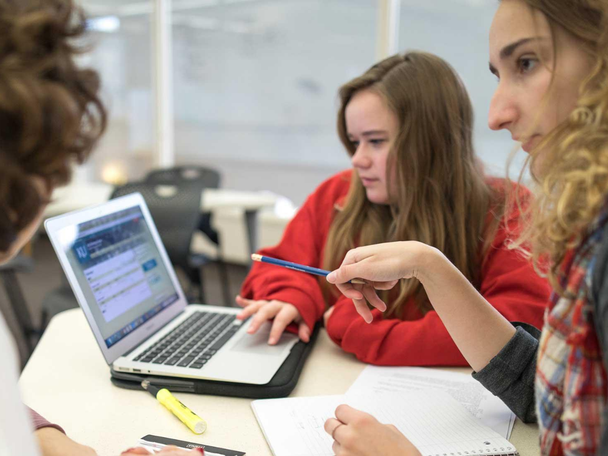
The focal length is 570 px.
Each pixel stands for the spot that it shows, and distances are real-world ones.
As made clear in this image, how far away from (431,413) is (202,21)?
4413 mm

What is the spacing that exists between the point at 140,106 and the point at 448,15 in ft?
9.44

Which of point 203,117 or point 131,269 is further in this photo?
point 203,117

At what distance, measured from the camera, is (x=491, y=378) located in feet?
2.81

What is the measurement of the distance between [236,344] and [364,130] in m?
0.55

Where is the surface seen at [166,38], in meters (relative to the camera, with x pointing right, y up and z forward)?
(-1.16, 1.60, 4.82)

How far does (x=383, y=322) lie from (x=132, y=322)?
47 centimetres

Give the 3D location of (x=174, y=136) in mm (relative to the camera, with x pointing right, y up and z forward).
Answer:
(-1145, 810, 5039)

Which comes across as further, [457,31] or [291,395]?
[457,31]

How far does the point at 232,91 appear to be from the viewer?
15.0 feet

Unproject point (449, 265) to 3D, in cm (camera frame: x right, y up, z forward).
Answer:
(22, -6, 86)

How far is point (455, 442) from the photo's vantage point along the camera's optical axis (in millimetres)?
787

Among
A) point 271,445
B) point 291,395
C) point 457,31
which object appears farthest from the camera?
point 457,31

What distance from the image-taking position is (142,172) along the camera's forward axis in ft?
17.2

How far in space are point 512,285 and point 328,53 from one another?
10.3 ft

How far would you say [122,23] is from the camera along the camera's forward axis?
511 centimetres

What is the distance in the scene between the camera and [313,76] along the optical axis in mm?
4066

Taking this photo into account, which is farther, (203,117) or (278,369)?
(203,117)

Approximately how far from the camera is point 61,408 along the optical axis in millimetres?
888

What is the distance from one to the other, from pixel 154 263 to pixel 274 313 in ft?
0.88

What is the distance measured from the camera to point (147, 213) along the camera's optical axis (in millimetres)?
1199

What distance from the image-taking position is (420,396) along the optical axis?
93cm

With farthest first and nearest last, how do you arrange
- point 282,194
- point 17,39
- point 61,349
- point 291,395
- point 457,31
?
point 282,194 → point 457,31 → point 61,349 → point 291,395 → point 17,39
